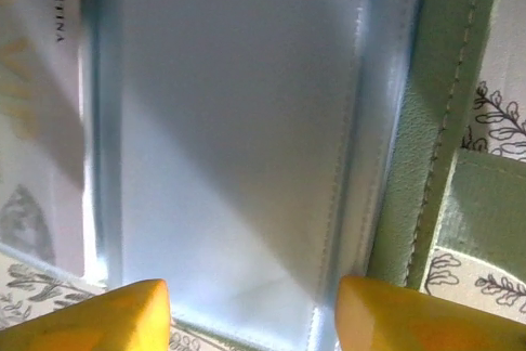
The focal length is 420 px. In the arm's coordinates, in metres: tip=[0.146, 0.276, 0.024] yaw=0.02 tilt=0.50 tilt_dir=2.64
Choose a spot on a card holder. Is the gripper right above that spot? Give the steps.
Card holder: pixel (448, 96)
Spot straight below the gripper: (262, 293)
Error right in the image ~ 0.036 m
Error up in the image ~ 0.045 m
Image right, in the arm's axes = (cos(yaw), sin(yaw)) = (cos(0.02), sin(0.02)) = (1.000, 0.020)
Image up, in the arm's axes = (-sin(yaw), cos(yaw)) = (-0.020, 1.000)
Move = error right * image right + error up * image up = 0.036 * (1.000, 0.020) + 0.045 * (-0.020, 1.000) = (0.035, 0.046) m
Goal = tip + move = (0.146, 0.276) + (0.035, 0.046) = (0.181, 0.322) m
Distance to move = sqrt(0.035**2 + 0.046**2) = 0.058 m
Lined up (within 0.02 m)? 0.058 >= 0.02, so no
